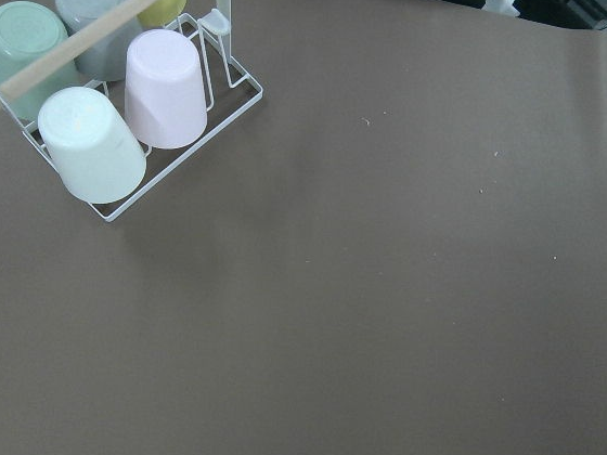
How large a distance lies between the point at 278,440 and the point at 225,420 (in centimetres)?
5.6

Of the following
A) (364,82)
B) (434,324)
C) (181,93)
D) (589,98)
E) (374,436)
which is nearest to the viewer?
(181,93)

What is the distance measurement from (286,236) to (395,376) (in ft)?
0.628

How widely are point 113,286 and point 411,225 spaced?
333 mm

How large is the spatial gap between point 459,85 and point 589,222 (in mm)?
234

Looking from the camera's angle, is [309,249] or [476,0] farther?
[476,0]

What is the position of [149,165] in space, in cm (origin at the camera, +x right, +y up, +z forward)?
(-16.9, 6.8, 55.6)

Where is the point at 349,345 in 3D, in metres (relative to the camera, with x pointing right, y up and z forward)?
(0.049, -0.126, 0.539)

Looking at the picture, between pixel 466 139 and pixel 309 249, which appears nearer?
pixel 309 249

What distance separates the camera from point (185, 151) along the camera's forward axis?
564 mm

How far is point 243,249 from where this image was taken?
54.9 cm

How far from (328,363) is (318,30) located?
1.318ft

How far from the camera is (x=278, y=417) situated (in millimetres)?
509

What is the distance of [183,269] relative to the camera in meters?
0.534

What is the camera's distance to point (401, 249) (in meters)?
0.575

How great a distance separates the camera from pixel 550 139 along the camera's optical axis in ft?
2.105

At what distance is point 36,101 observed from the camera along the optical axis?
1.418ft

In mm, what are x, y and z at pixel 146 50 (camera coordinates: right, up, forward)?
(-128, 144, 415)

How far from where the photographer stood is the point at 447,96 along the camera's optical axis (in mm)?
635

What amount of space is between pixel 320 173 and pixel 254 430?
287 millimetres

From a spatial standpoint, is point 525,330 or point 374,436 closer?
point 374,436

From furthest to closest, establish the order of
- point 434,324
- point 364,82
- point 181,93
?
point 364,82, point 434,324, point 181,93

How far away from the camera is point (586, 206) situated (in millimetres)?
624
